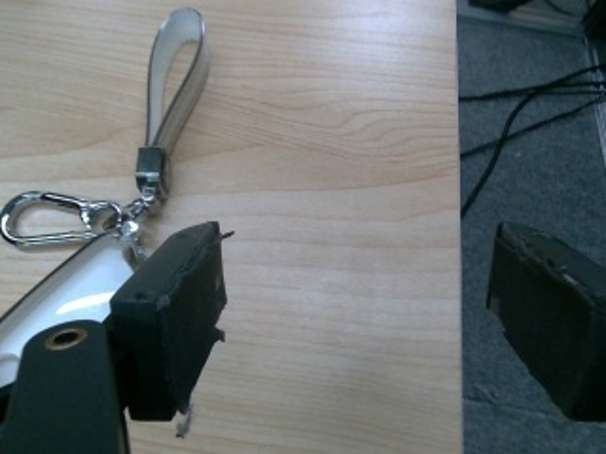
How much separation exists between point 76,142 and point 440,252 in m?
0.157

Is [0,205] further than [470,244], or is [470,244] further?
[470,244]

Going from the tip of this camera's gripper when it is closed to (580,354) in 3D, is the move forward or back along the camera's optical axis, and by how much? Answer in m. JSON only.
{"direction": "back", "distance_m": 0.047}

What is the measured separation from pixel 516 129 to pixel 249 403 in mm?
1091

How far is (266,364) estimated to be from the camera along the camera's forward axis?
14.3 cm

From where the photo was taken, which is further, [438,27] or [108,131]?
[438,27]

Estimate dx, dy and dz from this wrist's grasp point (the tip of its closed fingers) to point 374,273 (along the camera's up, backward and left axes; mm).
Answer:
(-11, -46, -13)

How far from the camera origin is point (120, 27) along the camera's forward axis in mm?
204

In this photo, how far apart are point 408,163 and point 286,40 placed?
8.9cm

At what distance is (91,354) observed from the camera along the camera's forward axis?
0.062 m

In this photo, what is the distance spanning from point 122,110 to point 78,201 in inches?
1.87

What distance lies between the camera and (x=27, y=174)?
16.9 centimetres

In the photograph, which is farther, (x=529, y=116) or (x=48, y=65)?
(x=529, y=116)

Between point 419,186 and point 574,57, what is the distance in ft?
4.263

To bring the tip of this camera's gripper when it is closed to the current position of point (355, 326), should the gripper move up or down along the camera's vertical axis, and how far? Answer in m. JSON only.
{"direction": "down", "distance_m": 0.030}

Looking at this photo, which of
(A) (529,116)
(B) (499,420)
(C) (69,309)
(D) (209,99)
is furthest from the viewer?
(A) (529,116)

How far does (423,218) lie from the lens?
16.8 cm

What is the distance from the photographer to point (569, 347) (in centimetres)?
6.8

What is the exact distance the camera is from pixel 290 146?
0.180 metres

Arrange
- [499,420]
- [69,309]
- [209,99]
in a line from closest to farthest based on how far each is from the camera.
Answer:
1. [69,309]
2. [209,99]
3. [499,420]

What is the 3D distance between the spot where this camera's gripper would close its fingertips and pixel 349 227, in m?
0.054

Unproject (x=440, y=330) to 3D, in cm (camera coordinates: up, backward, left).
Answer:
(-3.8, -14.9, -5.1)

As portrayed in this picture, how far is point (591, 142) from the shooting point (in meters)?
1.009

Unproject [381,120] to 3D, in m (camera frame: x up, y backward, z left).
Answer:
(0.049, -0.188, -0.036)

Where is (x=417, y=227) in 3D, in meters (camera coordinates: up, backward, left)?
(0.000, -0.166, -0.047)

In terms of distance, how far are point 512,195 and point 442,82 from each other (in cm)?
85.0

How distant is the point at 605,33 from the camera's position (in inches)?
45.79
